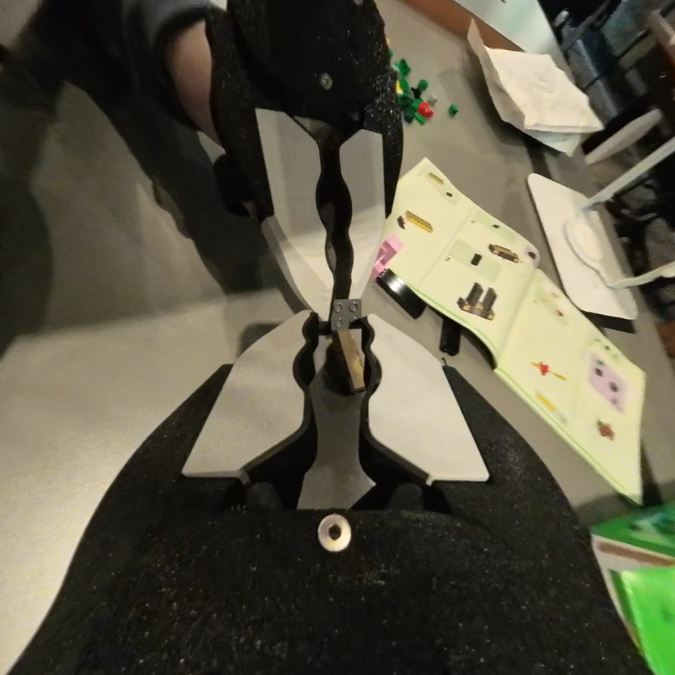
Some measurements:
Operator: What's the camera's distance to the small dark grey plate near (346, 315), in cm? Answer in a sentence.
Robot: The z-distance from the camera to the small dark grey plate near (346, 315) is 14.7 cm.
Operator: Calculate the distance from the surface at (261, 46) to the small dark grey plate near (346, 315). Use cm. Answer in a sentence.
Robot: Measured point to point, the surface at (261, 46) and the small dark grey plate near (346, 315) are 11.2 cm apart.
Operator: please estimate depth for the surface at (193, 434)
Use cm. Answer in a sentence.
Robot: The scene depth at the surface at (193, 434) is 7.1 cm.
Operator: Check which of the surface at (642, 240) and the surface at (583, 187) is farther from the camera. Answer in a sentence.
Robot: Between the surface at (642, 240) and the surface at (583, 187), the greater distance from the camera belongs to the surface at (642, 240).
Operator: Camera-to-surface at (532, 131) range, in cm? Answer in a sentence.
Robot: Relative to the camera, the surface at (532, 131) sits at a depth of 43.5 cm.
